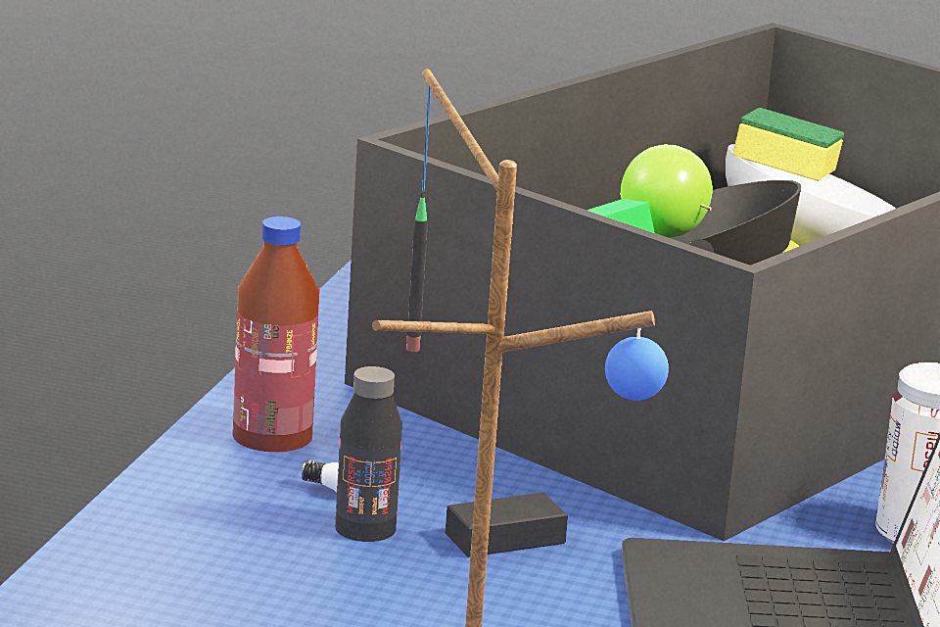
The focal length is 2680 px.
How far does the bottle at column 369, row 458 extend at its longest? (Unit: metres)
0.13 metres

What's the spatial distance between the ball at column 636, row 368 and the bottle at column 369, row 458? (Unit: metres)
0.38 metres

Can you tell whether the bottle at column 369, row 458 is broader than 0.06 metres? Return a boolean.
false

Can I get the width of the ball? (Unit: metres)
0.04 metres

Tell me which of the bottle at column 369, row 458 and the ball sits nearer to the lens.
the ball

